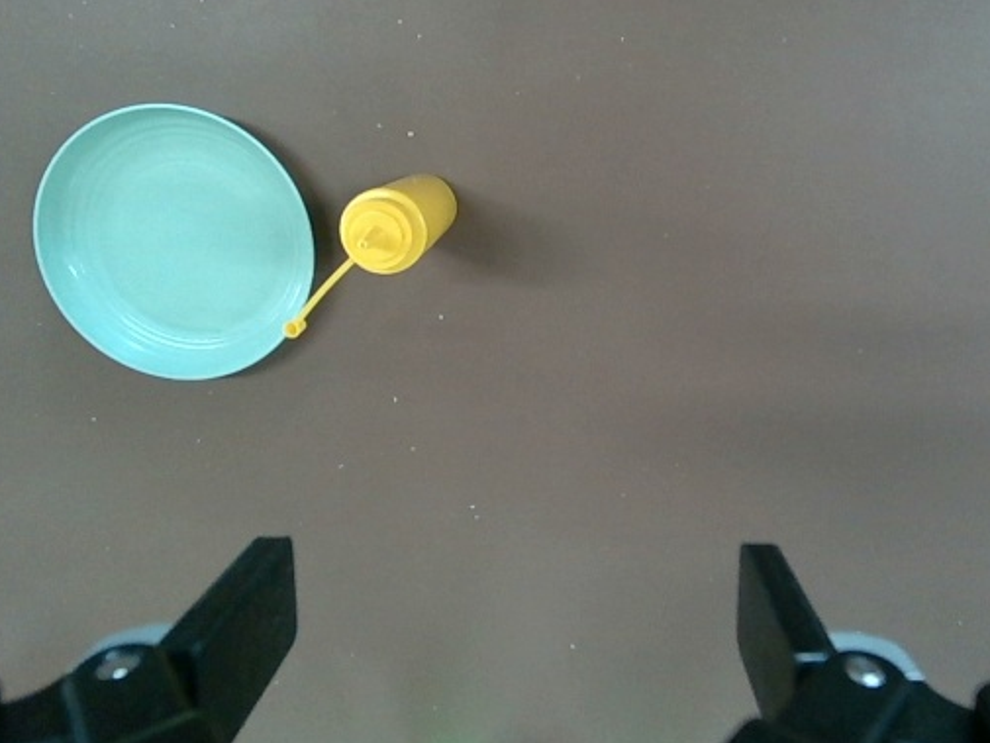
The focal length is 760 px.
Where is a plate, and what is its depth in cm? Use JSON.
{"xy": [173, 246], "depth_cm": 55.4}
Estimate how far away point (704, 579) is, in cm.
62.0
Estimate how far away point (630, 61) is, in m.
0.533
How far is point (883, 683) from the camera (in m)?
0.100
